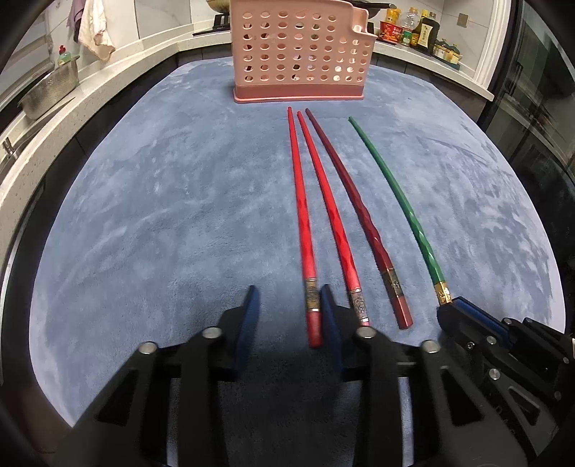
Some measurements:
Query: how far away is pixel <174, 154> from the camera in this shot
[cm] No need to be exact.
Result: 19
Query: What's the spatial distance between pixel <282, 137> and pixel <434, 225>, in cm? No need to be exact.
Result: 16
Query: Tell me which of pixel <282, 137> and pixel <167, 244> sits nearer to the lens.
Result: pixel <167, 244>
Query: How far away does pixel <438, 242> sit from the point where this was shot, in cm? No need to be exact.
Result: 15
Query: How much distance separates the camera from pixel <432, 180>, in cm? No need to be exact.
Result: 19
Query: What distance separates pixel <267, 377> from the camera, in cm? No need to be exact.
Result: 10
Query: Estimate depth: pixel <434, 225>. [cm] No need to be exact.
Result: 16
